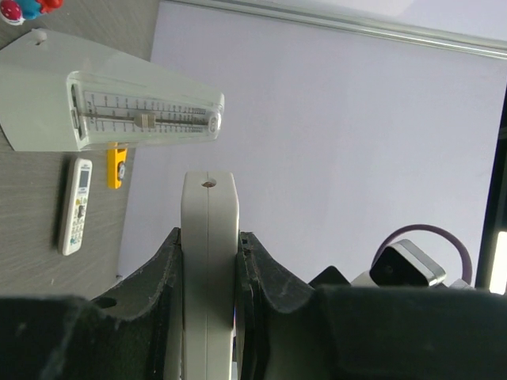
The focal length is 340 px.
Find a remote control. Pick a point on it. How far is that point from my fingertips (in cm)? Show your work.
Where the fingertips would meet: pixel (213, 233), depth: about 14.9 cm
Remote control: pixel (81, 166), depth: about 45.6 cm
Ahead = object depth - fingertip depth = 45.6 - 14.9 = 30.7 cm
Right of the fingertips: about -18.2 cm
Down from the fingertips: about -5.1 cm
Straight-line distance = sqrt(ahead^2 + right^2 + down^2) = sqrt(30.7^2 + (-18.2)^2 + (-5.1)^2) = 36.1 cm
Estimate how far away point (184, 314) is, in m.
0.124
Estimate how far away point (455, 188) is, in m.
0.871
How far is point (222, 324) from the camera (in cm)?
12.6
